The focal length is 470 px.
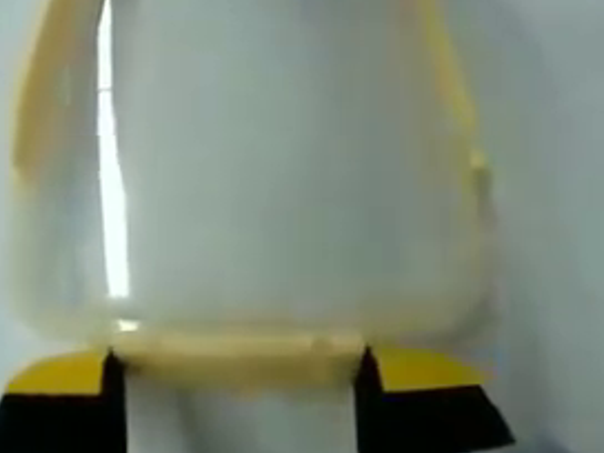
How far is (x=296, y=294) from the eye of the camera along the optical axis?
0.445 feet

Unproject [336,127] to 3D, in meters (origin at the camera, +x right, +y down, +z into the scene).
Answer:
(0.012, -0.032, 0.152)

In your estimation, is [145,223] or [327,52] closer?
[145,223]

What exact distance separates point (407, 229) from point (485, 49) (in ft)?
0.276

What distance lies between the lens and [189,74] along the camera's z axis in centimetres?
15.1

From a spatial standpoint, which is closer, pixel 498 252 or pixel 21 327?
pixel 21 327

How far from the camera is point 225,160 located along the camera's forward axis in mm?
145

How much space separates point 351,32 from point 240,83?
4.8 cm

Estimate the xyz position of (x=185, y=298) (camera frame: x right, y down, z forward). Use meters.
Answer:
(-0.033, 0.021, 0.132)

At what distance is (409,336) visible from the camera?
0.136m

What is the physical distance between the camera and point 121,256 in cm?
13.2

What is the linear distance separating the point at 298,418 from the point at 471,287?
0.065m

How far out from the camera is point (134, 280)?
0.131 metres

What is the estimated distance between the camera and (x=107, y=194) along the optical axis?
13.7 centimetres

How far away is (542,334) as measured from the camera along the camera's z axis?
140mm

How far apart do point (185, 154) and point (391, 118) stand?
0.070 meters

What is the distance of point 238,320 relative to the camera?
5.19 inches

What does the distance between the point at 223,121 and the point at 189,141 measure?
0.042ft

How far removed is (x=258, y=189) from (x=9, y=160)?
0.085 m

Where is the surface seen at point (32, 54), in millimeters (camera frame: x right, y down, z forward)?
(-101, -62, 147)

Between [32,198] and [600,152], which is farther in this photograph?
[600,152]
